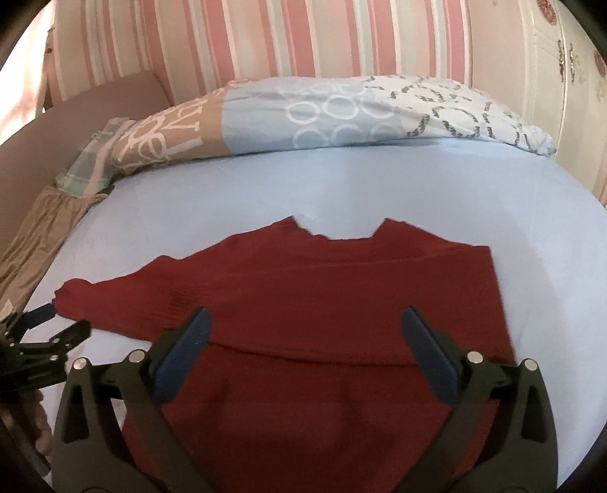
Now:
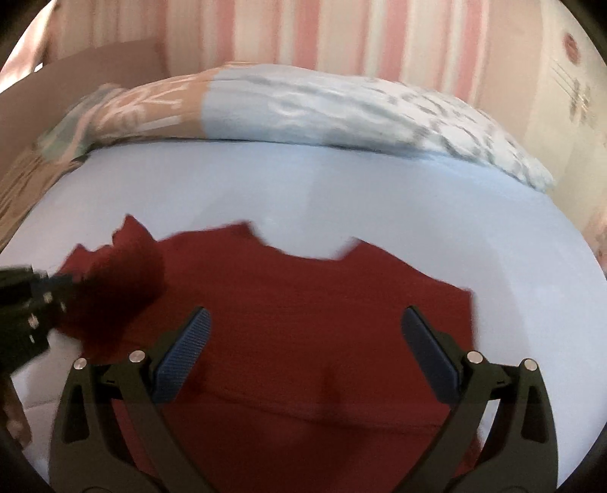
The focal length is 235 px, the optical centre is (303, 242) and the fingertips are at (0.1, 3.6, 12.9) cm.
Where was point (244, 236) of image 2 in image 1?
[291, 229]
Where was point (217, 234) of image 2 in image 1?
[266, 232]
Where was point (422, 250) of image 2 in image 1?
[443, 221]
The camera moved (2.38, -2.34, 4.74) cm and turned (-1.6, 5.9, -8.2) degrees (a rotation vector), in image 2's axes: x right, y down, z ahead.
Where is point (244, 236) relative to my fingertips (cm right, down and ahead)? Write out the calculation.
In image 1: (291, 229)
Lens distortion: small
Without the rotation = (291, 229) rotated by (1.6, -5.9, 8.2) degrees = (269, 219)
Parallax in x = 269 - 244 = 25 px
Pixels from centre = 269 - 303 = -34 px
Depth = (focal length * move right - pixels from centre * move ahead) / parallax = (235 * 2.38 - (-34) * 4.74) / 25 = (559.3 - (-161.16)) / 25 = 720.46 / 25 = 28.8 cm
Right of the camera: about -7.4 cm
Down from the camera: about -0.8 cm
Offset = (right, down, depth) - fingertips = (-7.4, -0.8, 28.8) - (0.1, 3.6, 12.9) = (-7.5, -4.4, 15.9) cm
Between the fingers? no
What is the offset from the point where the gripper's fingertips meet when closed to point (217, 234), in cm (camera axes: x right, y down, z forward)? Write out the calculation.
In image 1: (266, 232)
Lens distortion: too large to triangulate
Estimated depth: about 27.6 cm
Right of the camera: about -10.6 cm
Down from the camera: about -0.9 cm
Offset = (right, down, depth) - fingertips = (-10.6, -0.9, 27.6) - (0.1, 3.6, 12.9) = (-10.7, -4.5, 14.7) cm
Between the fingers? no
